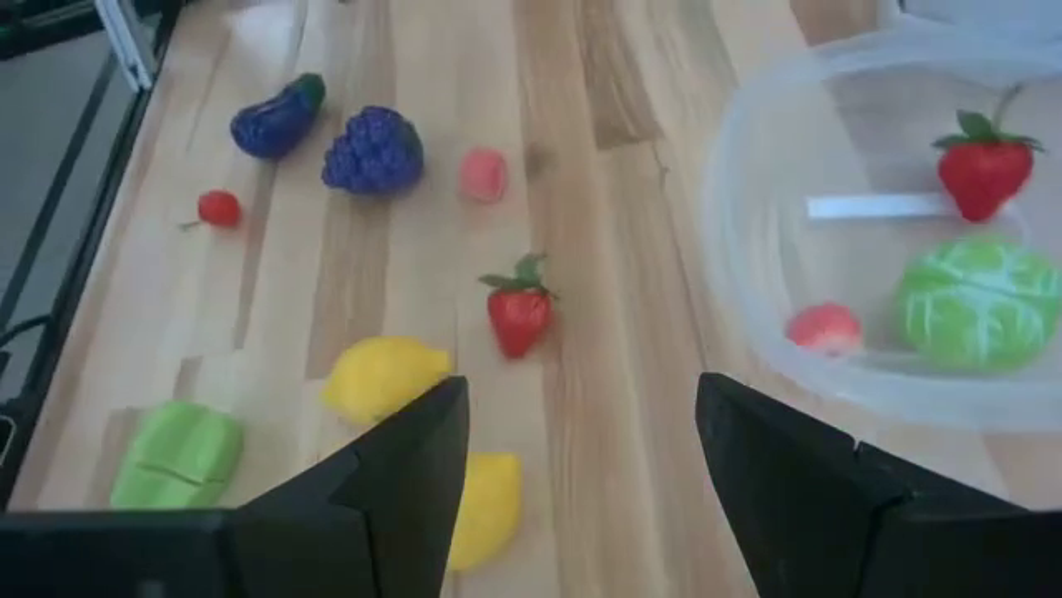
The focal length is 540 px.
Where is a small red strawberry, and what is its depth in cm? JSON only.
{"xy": [983, 163], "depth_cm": 22.6}
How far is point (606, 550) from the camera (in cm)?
22.7
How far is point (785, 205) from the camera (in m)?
0.271
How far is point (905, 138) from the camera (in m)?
0.271
